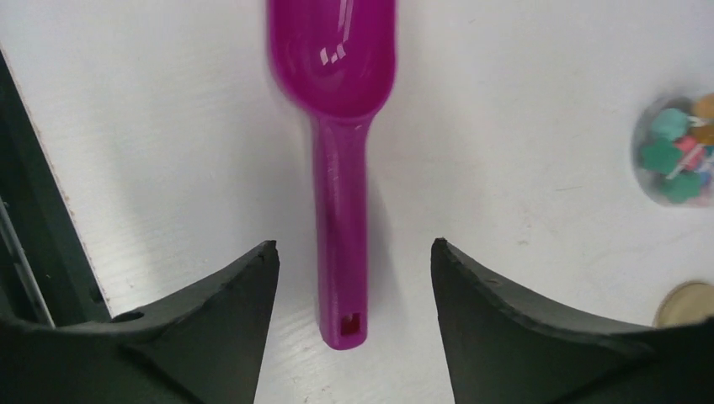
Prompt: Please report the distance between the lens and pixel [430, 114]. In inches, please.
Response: 8.4 in

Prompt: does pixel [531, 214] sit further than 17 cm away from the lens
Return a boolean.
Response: true

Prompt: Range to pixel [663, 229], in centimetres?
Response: 26.2 cm

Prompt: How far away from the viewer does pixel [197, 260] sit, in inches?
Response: 7.0 in

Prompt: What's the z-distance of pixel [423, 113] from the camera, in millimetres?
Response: 211 mm

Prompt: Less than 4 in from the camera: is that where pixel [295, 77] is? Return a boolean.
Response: false

